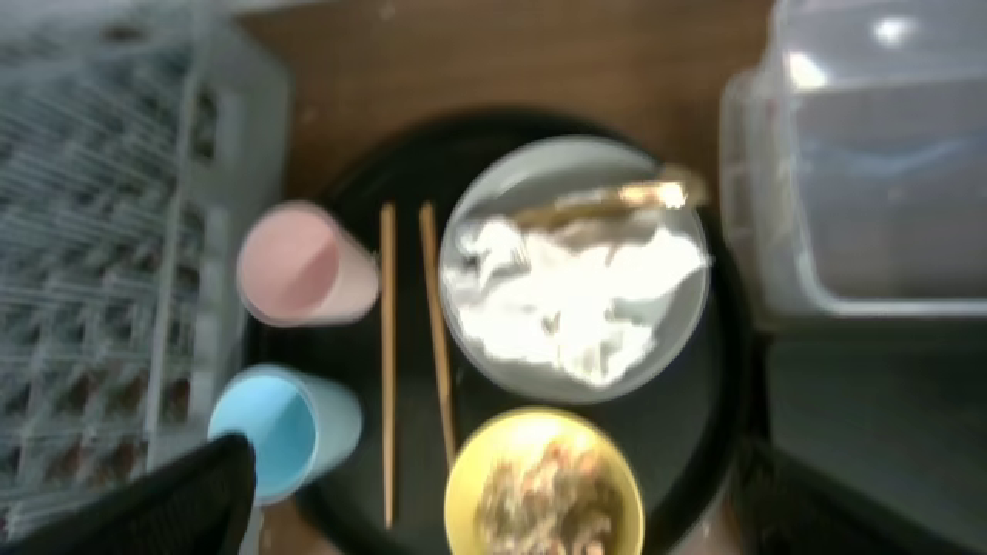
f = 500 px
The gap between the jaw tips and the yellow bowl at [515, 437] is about 23.9 centimetres.
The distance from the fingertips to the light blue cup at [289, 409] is 29.4 centimetres.
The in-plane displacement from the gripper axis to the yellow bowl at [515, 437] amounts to 1.6 centimetres right and 15.7 centimetres down.
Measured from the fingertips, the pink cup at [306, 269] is 29.3 centimetres away.
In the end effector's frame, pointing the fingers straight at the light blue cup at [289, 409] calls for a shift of 14.1 centimetres left and 15.7 centimetres down.
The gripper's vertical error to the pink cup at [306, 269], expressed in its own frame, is 7.1 centimetres down.
